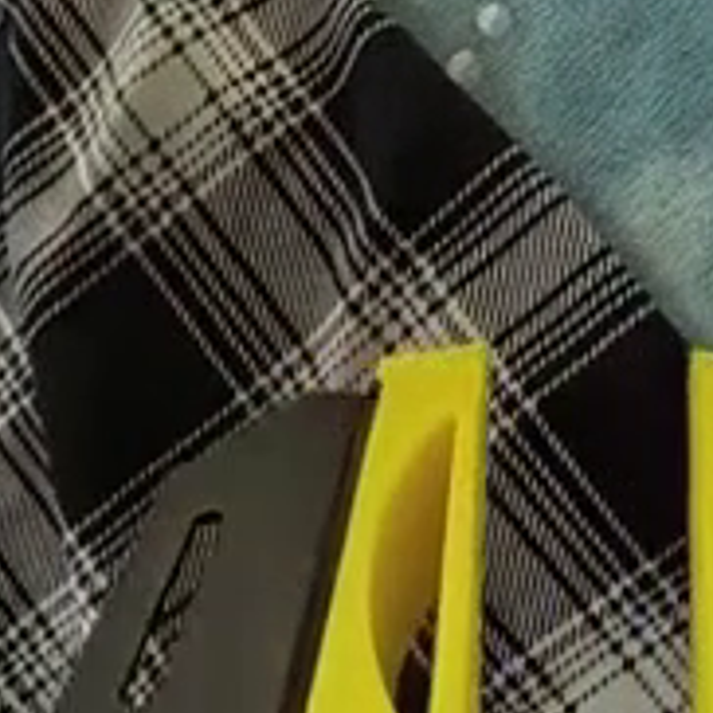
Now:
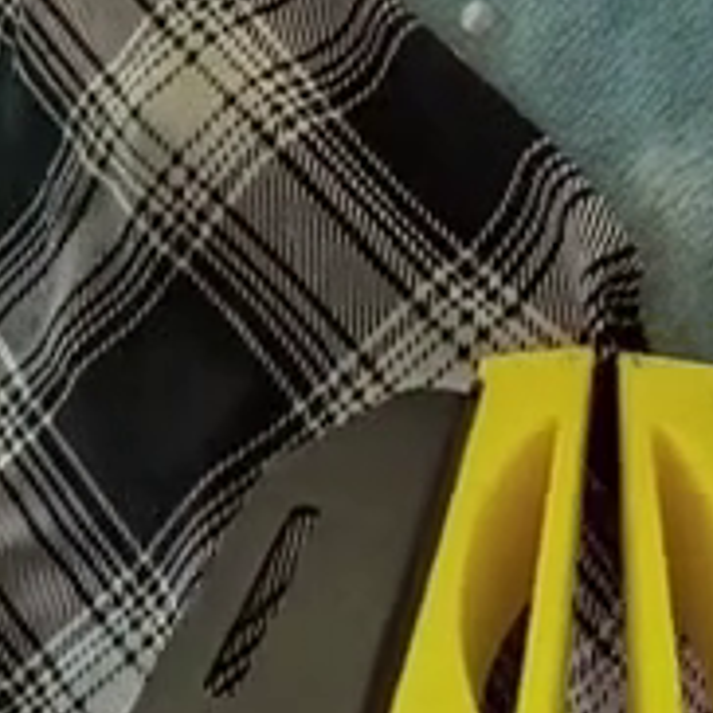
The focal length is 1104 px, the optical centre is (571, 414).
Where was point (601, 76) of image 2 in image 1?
[612, 87]
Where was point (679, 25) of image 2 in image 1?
[689, 43]
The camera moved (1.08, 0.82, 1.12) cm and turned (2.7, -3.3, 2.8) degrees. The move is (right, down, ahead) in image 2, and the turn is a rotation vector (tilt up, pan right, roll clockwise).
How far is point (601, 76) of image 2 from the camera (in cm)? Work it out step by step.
Match in image 1: (612, 87)
Lens distortion: too large to triangulate
Depth: about 19.7 cm
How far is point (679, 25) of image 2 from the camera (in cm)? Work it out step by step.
Match in image 1: (689, 43)
Lens distortion: too large to triangulate
Depth: about 19.4 cm
